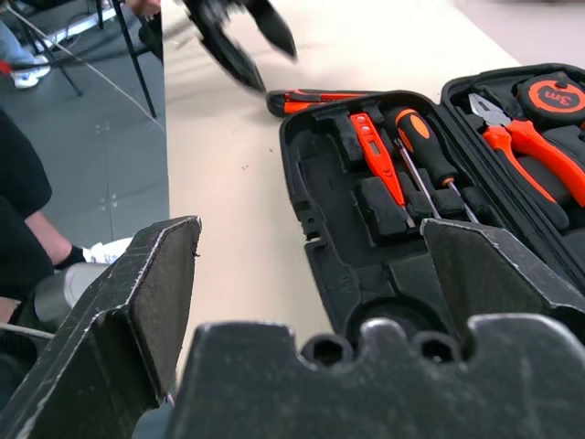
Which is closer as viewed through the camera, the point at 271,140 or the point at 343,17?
the point at 271,140

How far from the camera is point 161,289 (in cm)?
7.0

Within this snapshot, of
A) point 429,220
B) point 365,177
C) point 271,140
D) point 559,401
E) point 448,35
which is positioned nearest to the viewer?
point 559,401

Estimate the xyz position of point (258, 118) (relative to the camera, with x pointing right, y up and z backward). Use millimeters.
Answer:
(-32, 101, -365)

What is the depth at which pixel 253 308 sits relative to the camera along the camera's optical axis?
0.245 meters

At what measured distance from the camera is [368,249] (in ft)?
0.836

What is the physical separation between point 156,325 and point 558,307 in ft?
0.224

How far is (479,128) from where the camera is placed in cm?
29.8

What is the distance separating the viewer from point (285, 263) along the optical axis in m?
0.263

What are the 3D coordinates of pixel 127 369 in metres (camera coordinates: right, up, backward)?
(-0.028, -0.026, -0.061)

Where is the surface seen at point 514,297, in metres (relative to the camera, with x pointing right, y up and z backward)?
(0.040, -0.014, -0.064)

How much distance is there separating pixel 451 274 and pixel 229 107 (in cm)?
33.5

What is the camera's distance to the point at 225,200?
304 millimetres

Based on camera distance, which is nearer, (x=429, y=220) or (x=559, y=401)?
(x=559, y=401)

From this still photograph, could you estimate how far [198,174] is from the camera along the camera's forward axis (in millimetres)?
325

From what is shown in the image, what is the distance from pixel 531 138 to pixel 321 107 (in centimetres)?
16.9

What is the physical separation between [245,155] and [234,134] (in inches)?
1.32

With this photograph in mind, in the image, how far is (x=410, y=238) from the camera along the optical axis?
0.831 ft

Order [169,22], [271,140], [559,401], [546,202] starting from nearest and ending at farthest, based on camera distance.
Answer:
[559,401]
[546,202]
[271,140]
[169,22]

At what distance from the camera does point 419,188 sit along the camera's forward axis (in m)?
0.272

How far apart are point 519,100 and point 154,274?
0.356 meters

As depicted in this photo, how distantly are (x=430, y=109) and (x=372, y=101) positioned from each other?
0.050 meters

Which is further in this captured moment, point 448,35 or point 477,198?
point 448,35
